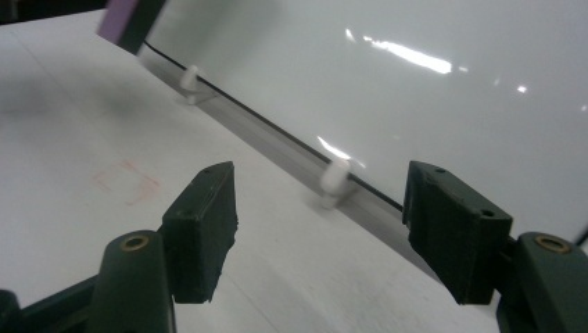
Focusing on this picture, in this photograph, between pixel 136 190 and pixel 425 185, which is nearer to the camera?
pixel 425 185

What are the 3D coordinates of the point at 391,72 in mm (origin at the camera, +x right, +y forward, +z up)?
(58, 177, 55)

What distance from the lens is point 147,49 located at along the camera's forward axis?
367 millimetres

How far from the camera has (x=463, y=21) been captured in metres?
0.160

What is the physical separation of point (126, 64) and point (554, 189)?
1.269 ft

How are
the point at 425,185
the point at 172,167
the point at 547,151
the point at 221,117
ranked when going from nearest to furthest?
the point at 425,185
the point at 547,151
the point at 172,167
the point at 221,117

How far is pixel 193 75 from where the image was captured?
0.266 meters

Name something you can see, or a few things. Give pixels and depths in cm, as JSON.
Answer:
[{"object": "small white support peg", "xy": [334, 179], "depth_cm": 18.4}]

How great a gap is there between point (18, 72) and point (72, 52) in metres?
0.062

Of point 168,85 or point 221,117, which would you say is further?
point 168,85

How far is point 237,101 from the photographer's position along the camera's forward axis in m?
0.241

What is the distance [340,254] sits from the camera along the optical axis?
0.582 feet

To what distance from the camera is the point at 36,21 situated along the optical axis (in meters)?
0.411

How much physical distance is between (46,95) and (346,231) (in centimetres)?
30.8

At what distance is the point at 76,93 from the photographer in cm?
29.2

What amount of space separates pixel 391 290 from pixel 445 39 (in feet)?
0.459

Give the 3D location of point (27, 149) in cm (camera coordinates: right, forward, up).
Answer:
(-20.7, 23.3, 1.3)

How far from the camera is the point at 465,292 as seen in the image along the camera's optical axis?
7.2cm
